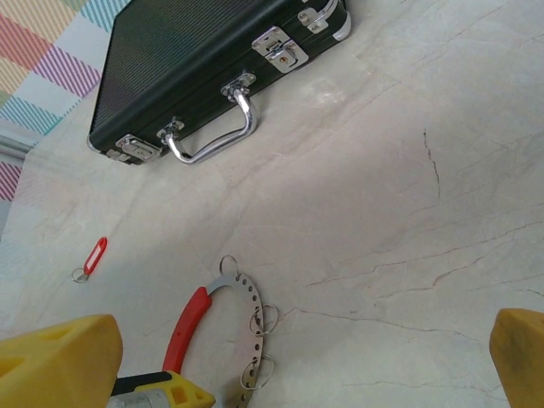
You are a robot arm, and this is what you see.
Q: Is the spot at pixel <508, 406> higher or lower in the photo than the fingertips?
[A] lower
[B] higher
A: [A]
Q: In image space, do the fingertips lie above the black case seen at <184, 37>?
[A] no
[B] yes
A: [A]
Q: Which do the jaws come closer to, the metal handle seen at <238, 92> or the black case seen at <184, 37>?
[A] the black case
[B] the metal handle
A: [B]
